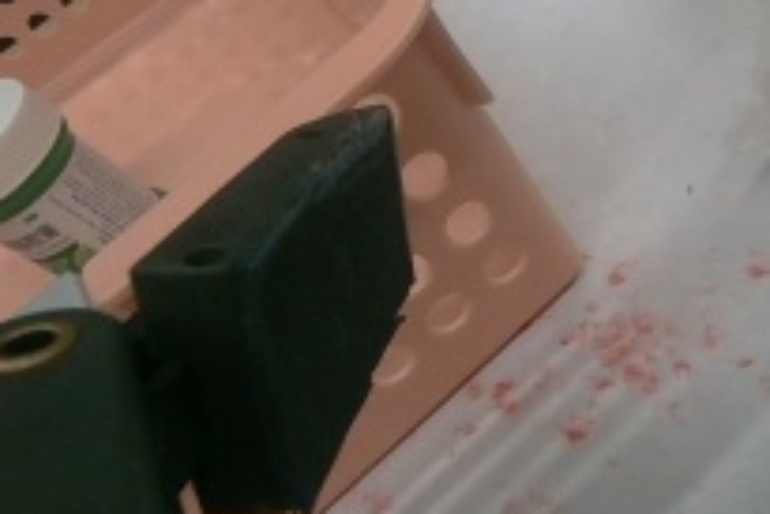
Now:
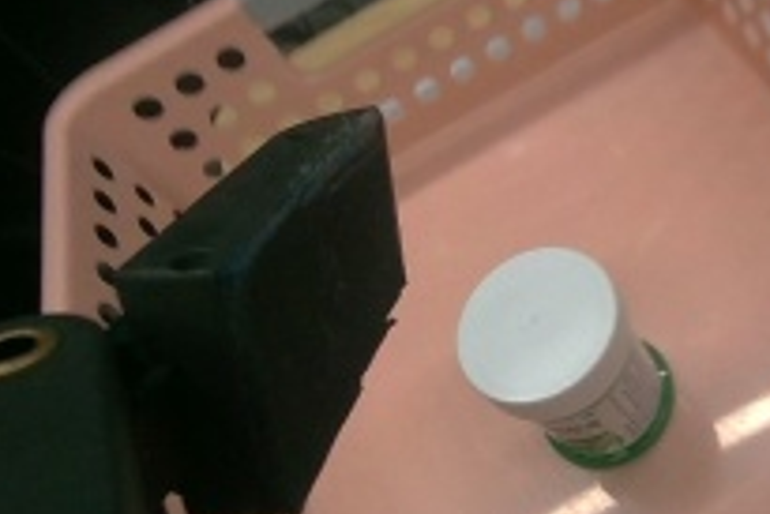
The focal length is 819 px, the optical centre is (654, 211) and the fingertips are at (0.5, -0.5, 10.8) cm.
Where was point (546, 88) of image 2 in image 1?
[144, 27]
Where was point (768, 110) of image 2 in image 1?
[329, 21]
